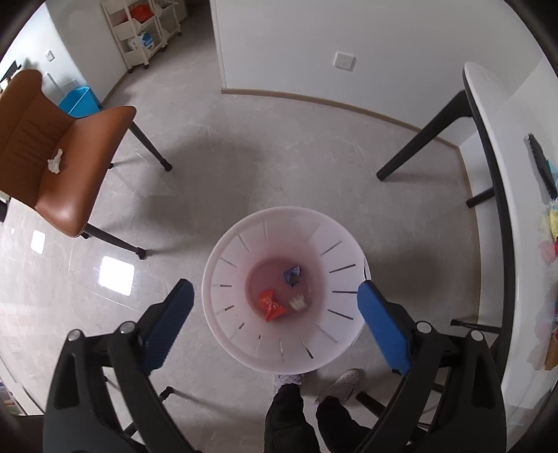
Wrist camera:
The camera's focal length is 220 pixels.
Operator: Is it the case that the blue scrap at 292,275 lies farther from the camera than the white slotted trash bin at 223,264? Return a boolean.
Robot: true
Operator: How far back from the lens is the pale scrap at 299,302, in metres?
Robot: It's about 0.514m away.
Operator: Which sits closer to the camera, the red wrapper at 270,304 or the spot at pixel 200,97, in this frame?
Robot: It's the red wrapper at 270,304.
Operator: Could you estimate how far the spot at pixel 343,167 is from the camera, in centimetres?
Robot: I'd estimate 98.0cm.
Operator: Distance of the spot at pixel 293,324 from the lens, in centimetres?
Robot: About 46.1cm.
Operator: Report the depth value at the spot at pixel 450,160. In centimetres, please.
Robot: That's 106.7cm.
